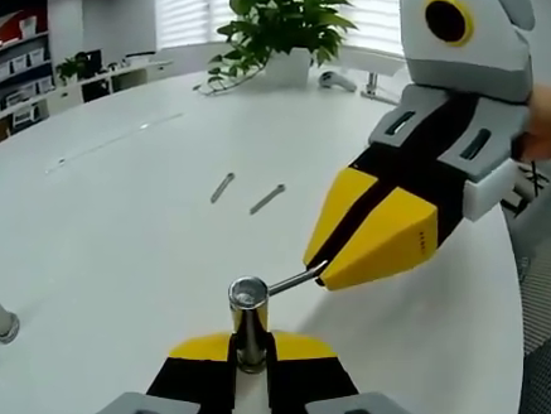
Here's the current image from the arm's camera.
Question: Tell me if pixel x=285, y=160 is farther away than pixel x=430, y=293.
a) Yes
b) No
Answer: a)

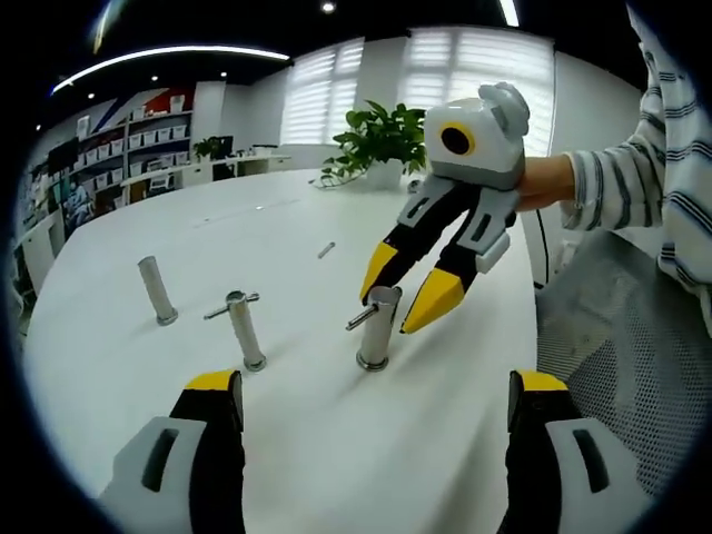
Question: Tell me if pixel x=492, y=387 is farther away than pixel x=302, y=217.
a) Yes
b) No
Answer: b)

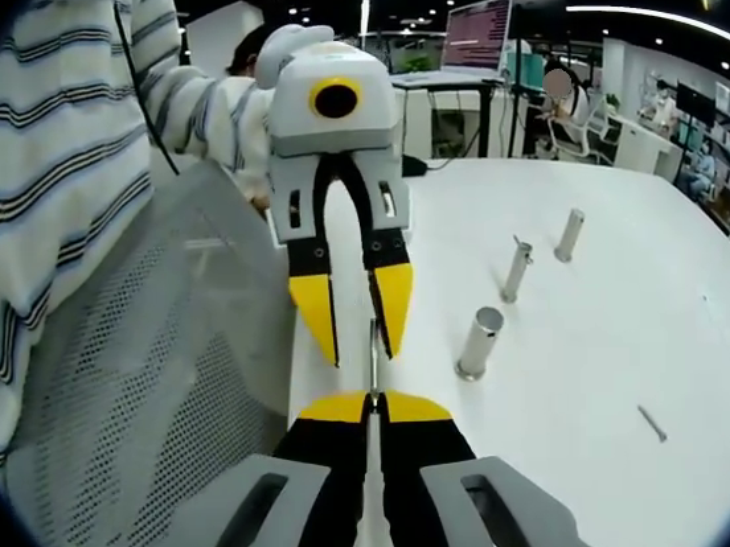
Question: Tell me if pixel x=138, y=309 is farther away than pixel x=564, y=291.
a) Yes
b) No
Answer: b)

